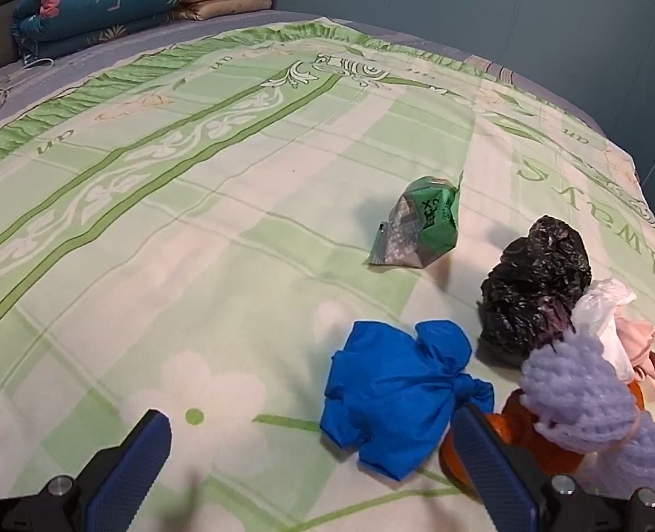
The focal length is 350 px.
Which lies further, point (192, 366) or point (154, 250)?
point (154, 250)

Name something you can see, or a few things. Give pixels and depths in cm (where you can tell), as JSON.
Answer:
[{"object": "green snack wrapper", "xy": [420, 226], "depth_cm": 23.2}, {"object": "crinkled black plastic bags", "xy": [535, 284], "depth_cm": 18.4}, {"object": "lilac foam fruit-net sleeve", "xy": [592, 410]}, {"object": "orange peel", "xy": [535, 444]}, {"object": "green-and-white floral bedspread", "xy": [139, 243], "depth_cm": 22.5}, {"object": "crumpled bright blue plastic bag", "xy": [397, 387], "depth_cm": 14.2}]

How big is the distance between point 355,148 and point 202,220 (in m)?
0.195

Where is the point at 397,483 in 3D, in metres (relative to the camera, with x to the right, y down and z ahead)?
(0.033, 0.095, 0.133)

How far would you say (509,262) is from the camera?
0.196 meters

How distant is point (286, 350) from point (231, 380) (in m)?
0.034

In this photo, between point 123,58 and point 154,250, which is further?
point 123,58

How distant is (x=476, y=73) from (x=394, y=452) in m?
0.893

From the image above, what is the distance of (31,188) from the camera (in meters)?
0.262

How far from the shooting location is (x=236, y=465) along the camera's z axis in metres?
0.134

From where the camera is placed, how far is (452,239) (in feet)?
0.727

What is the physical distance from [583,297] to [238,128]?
14.81 inches

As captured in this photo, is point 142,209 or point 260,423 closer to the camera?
point 260,423

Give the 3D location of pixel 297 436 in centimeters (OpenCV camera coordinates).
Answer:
(-1.3, 7.8, 14.8)

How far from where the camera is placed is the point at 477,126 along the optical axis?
47.4 cm

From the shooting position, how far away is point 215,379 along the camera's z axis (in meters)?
0.163

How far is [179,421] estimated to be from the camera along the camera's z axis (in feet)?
0.469

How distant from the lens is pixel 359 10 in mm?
1436
